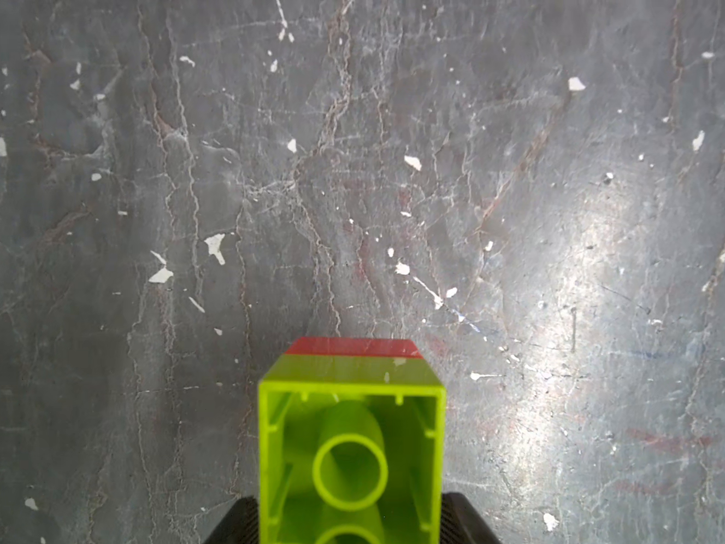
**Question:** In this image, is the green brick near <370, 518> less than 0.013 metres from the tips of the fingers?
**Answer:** no

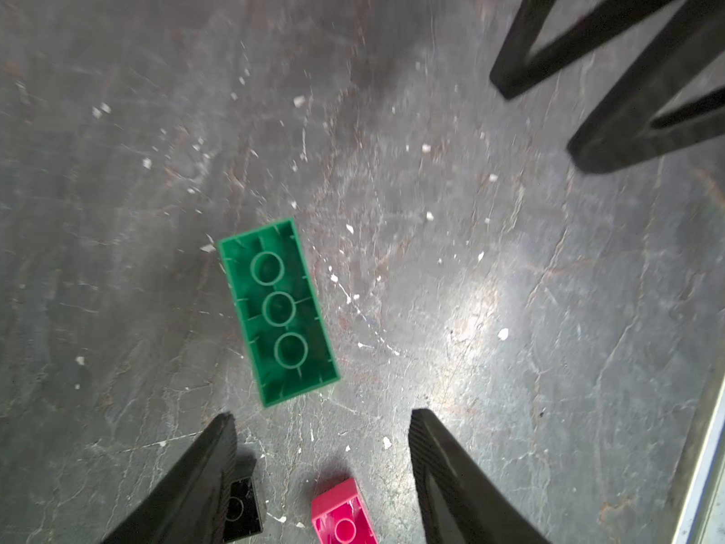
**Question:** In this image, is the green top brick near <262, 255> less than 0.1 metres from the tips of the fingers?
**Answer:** yes

